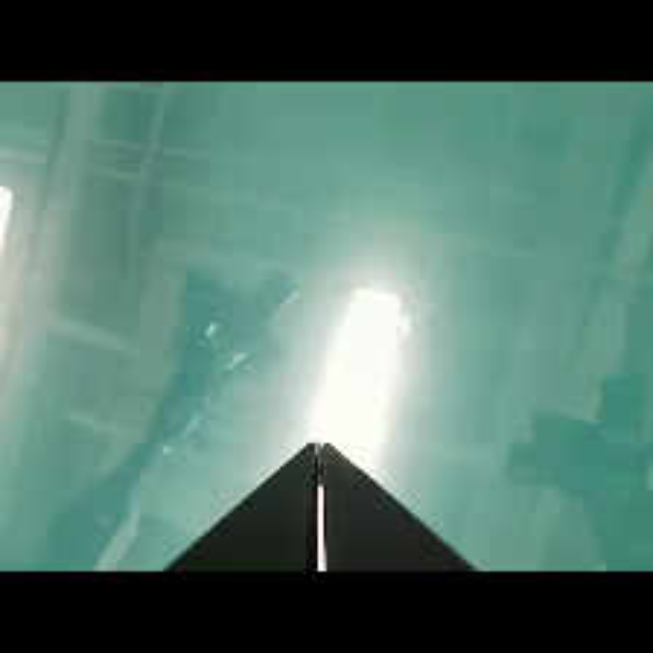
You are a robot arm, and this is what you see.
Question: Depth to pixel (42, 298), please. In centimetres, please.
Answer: 49.1

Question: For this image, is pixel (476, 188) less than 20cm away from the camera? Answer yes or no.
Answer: No.

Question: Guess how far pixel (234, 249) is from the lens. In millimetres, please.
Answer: 429

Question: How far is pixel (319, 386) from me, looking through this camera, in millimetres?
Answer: 400

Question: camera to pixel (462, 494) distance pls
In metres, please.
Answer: 0.364

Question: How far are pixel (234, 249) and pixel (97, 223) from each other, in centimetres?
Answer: 11.1

